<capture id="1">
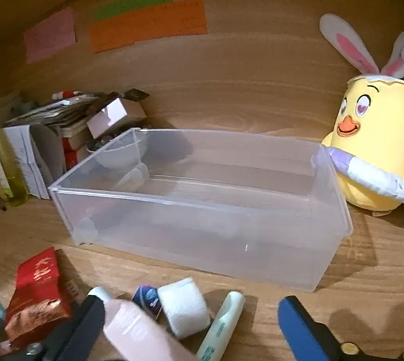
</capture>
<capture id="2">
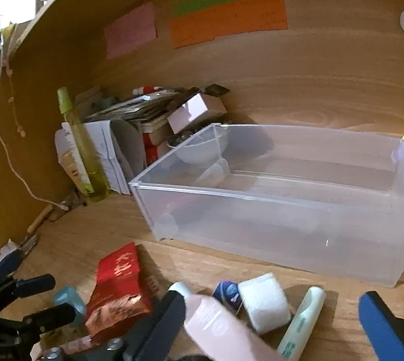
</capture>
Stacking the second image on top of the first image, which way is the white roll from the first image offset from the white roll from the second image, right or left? left
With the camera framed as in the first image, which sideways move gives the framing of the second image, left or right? left
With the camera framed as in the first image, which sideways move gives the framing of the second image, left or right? left
